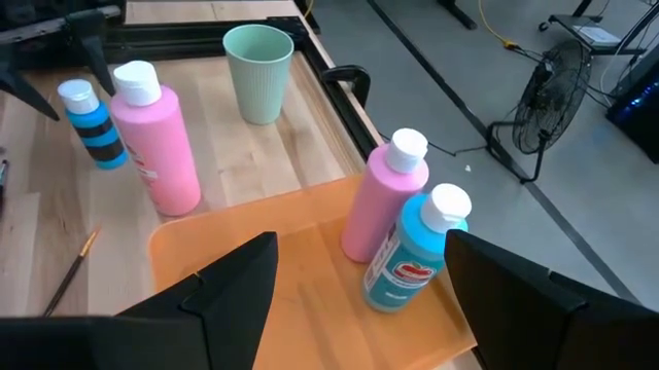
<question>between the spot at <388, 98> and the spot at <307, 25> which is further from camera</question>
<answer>spot at <388, 98></answer>
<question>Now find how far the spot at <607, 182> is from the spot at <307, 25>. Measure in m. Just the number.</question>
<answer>2.0</answer>
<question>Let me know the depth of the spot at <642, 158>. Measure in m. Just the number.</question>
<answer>2.0</answer>
